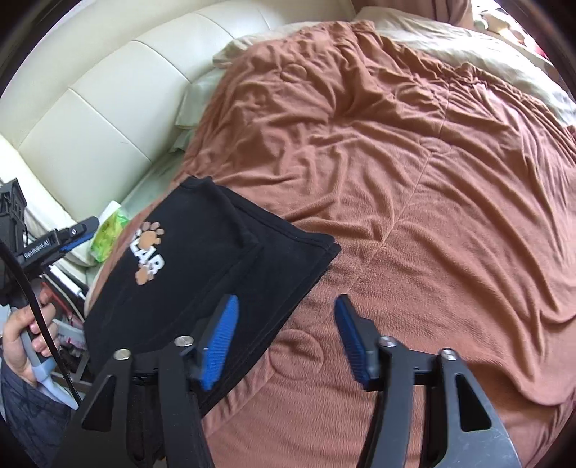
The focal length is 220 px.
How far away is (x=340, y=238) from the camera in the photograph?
25.5 centimetres

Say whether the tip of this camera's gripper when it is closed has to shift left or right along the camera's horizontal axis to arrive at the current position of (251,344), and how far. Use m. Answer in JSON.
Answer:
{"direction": "left", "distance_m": 0.036}

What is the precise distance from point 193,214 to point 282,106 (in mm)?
215

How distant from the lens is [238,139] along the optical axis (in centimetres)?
31.8

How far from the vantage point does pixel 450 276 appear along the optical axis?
0.19 metres

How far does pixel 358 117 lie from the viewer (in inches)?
12.54

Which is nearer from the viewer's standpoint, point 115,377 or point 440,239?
point 115,377

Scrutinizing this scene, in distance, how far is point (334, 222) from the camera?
0.26m

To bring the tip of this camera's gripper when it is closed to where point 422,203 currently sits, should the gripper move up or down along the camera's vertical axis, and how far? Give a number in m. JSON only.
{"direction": "up", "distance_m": 0.085}

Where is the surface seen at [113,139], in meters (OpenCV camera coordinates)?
(-0.402, -0.246, 0.379)

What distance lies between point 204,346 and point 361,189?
26.0cm

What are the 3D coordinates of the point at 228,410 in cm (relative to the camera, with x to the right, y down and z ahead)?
(-5.9, 16.6, 18.2)

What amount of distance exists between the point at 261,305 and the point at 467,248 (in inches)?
9.19

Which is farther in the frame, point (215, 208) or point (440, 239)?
point (215, 208)

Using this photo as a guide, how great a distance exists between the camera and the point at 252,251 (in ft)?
0.85

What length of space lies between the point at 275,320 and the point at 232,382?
8.0 cm

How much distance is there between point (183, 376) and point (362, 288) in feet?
0.63

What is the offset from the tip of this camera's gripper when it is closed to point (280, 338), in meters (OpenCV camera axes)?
(-0.008, 0.055, 0.083)

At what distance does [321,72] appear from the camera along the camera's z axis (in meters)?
0.34

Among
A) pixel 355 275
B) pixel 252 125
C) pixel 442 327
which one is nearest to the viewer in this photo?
pixel 442 327

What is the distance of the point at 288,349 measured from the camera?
205mm

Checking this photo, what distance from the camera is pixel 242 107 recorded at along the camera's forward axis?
312 millimetres

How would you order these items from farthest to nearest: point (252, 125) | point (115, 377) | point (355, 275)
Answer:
point (252, 125), point (355, 275), point (115, 377)

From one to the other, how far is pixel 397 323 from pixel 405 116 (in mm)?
320

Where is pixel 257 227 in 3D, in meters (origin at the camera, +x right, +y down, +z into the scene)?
(-0.036, -0.021, 0.279)

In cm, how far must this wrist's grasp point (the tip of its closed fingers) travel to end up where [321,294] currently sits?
10.4
